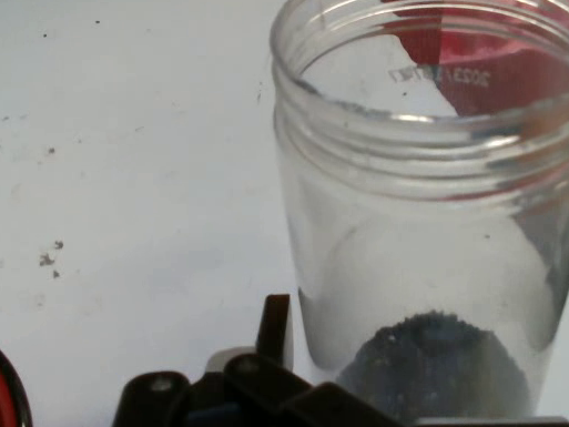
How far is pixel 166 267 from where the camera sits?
0.328 m

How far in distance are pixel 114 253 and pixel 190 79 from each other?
15.7 centimetres

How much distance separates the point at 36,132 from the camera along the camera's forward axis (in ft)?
1.396

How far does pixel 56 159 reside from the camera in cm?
40.3

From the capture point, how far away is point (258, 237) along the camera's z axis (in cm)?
33.5

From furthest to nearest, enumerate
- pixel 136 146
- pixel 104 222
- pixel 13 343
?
1. pixel 136 146
2. pixel 104 222
3. pixel 13 343

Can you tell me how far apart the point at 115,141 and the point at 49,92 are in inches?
3.26

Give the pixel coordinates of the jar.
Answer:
(440,210)

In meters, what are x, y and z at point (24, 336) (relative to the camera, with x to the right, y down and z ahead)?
(-0.116, 0.055, 0.309)

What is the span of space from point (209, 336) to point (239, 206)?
82mm

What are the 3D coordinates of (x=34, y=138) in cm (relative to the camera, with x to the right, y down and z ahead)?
(-15.3, -4.7, 42.1)

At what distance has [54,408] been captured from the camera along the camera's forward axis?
0.279m

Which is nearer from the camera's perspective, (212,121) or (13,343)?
(13,343)

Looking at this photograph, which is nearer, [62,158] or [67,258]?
[67,258]

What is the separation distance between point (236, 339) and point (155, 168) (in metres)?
0.135

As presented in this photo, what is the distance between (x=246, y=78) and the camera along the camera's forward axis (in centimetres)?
44.3

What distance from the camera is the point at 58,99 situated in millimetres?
450

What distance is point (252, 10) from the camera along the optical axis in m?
0.510
